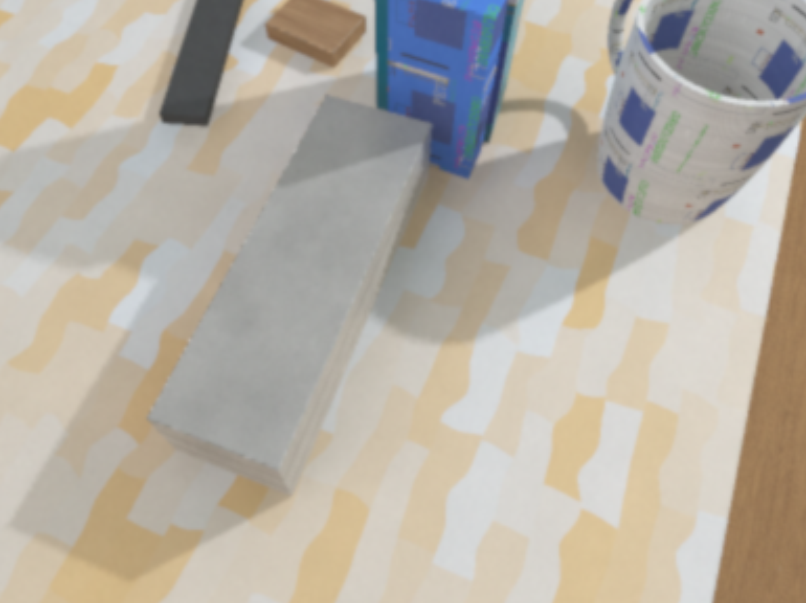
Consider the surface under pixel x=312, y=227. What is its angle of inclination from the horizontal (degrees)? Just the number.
0
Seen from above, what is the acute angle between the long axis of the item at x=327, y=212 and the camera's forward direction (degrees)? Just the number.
18
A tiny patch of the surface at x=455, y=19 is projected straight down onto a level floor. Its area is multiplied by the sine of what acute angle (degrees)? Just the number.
1
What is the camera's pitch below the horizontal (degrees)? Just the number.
63
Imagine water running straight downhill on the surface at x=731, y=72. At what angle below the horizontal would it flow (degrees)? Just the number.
86
